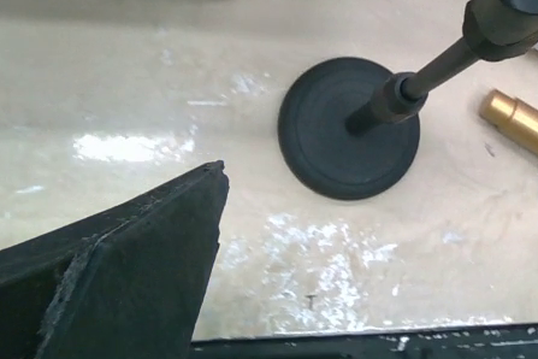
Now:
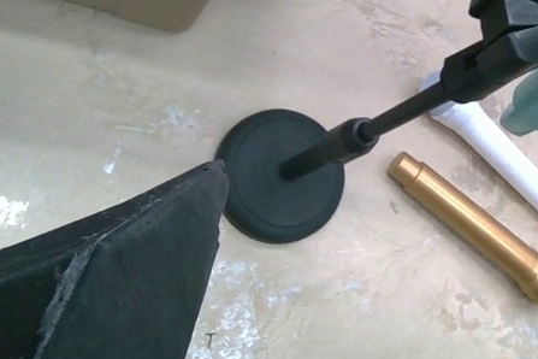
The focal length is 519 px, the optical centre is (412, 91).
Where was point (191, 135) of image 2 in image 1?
[264, 101]
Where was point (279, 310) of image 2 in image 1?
[376, 268]
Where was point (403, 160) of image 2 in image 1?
[495, 99]
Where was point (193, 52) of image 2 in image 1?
[253, 12]
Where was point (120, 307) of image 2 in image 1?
on the gripper
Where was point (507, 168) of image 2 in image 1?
out of view
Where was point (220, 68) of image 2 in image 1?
[284, 25]
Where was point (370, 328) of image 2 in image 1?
[474, 278]
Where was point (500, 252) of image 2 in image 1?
out of view
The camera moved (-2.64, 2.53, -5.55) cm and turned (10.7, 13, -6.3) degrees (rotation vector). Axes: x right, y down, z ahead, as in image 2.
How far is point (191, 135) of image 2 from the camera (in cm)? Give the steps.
Same point in image 1: (264, 101)
Lens distortion: small
Corrected for the turn = (264, 101) rotated by (-10.7, -13, 6.3) degrees = (115, 180)
Parallax in x = 115 - 191 = -76 px
Pixels from centre = 115 - 412 = -297 px
Depth = (focal length * move right - pixels from centre * move ahead) / parallax = (519 * (-2.64) - (-297) * (-5.55)) / (-76) = (-1370.16 - 1648.35) / (-76) = -3018.51 / (-76) = 39.7 cm
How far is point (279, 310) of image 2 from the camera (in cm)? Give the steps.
Same point in image 1: (376, 268)
Lens distortion: small
Corrected for the turn = (376, 268) rotated by (-10.7, -13, 6.3) degrees = (216, 385)
Parallax in y = 385 - 310 = 75 px
Pixels from centre = 385 - 91 = 294 px
Depth = (focal length * move down - pixels from centre * move ahead) / parallax = (519 * 2.53 - 294 * (-5.55)) / 75 = (1313.07 - (-1631.7)) / 75 = 2944.77 / 75 = 39.3 cm
